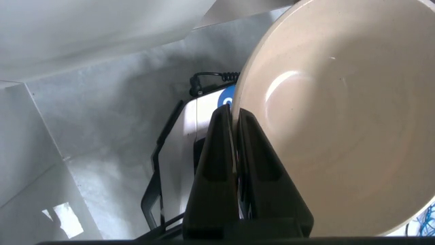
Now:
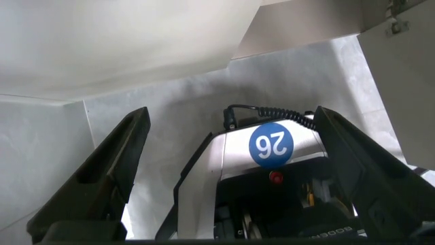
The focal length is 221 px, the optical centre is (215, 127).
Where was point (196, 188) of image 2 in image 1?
[175, 151]
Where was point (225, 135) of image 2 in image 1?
[196, 100]
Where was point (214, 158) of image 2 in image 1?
[188, 122]
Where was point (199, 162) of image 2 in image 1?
[175, 128]
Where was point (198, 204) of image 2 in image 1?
[179, 166]
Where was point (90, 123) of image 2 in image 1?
[39, 107]
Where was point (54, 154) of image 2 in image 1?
[12, 142]
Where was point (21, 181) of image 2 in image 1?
out of view
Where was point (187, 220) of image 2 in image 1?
[170, 182]
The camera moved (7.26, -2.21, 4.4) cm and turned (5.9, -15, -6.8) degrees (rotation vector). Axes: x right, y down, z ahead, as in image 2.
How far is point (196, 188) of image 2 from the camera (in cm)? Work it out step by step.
Same point in image 1: (175, 151)
Lens distortion: small
Corrected for the turn = (175, 151) rotated by (-5.9, 15, 6.8) degrees = (229, 172)
Disparity in x = 229 - 196 = 33 px
Pixels from centre = 229 - 215 = 14 px
Depth = (focal length * move right - pixels from centre * move ahead) / disparity = (221 * 7.26 - 14 * 4.4) / 33 = (1604.46 - 61.6) / 33 = 1542.86 / 33 = 46.8 cm
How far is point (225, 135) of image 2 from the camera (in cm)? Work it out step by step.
Same point in image 1: (196, 100)
Lens distortion: small
Corrected for the turn = (196, 100) rotated by (-5.9, 15, 6.8) degrees = (256, 124)
Disparity in x = 256 - 225 = 31 px
Pixels from centre = 256 - 215 = 41 px
Depth = (focal length * move right - pixels from centre * move ahead) / disparity = (221 * 7.26 - 41 * 4.4) / 31 = (1604.46 - 180.4) / 31 = 1424.06 / 31 = 45.9 cm
